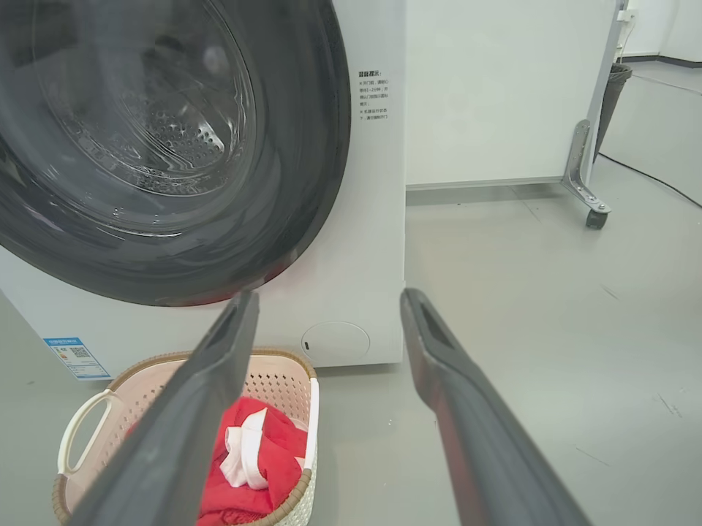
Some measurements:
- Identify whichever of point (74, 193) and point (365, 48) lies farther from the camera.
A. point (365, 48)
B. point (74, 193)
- B. point (74, 193)
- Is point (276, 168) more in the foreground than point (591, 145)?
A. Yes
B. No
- A. Yes
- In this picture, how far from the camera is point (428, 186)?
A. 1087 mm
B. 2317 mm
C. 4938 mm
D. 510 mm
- A. 1087 mm
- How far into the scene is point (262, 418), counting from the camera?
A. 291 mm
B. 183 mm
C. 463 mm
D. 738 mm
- C. 463 mm
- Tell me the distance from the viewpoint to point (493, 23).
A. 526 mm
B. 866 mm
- B. 866 mm
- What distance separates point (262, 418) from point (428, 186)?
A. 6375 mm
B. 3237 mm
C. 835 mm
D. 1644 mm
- C. 835 mm
